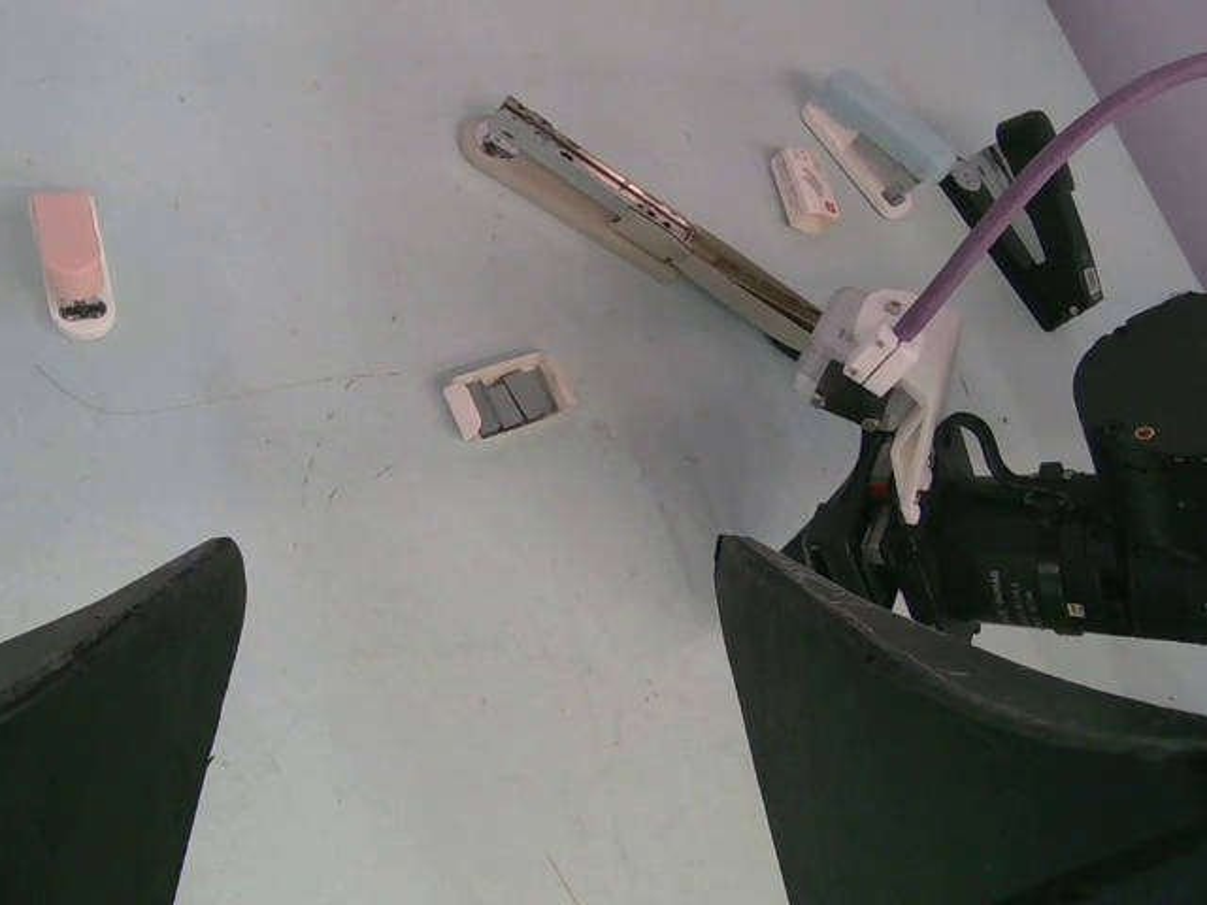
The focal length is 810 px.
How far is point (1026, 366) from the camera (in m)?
0.573
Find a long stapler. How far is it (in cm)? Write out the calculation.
Location: (534, 161)
Edge pixels: (622, 255), (659, 200)
Size in the image = sqrt((659 - 622)^2 + (255 - 200)^2) = 66 px
True size ≈ 3.7 cm
Depth = focal length * true size / size in the image = 810 * 3.7 / 66 = 45.4 cm
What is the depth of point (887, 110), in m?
0.547
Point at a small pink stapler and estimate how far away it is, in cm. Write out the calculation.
Location: (80, 296)
Edge pixels: (61, 193), (87, 340)
Size in the image = sqrt((87 - 61)^2 + (340 - 193)^2) = 149 px
True size ≈ 6.4 cm
Depth = focal length * true size / size in the image = 810 * 6.4 / 149 = 34.8 cm
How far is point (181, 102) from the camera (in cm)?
42.6
